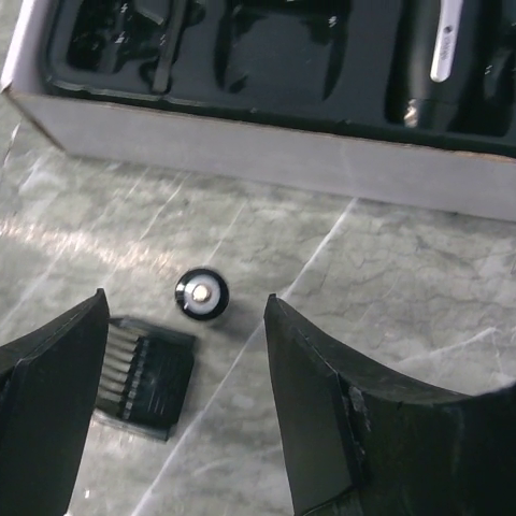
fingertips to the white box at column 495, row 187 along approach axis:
4.9 centimetres
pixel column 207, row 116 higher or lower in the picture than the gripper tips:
Higher
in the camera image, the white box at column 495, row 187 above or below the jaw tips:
Above
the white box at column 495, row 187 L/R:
Right
